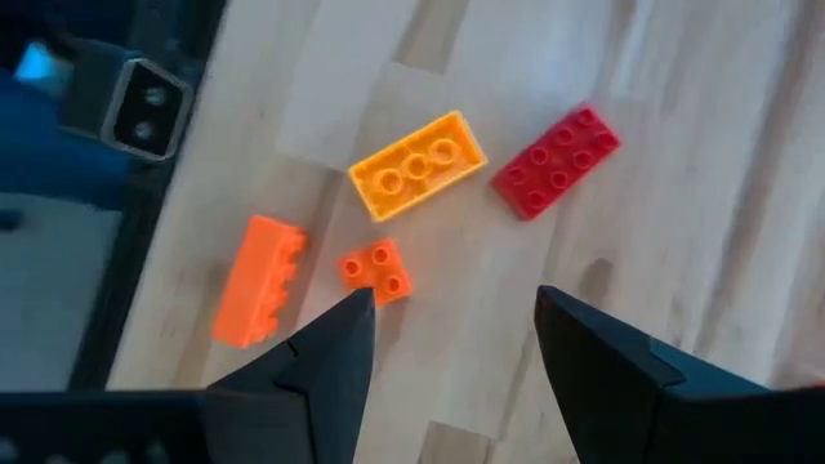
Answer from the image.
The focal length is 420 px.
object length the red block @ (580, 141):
6.4 cm
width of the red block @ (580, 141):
2.9 cm
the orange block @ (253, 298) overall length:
6.4 cm
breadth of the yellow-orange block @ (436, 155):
3.2 cm
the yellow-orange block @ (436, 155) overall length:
6.5 cm
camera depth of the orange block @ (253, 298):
20.3 cm
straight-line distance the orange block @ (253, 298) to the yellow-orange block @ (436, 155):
11.6 cm
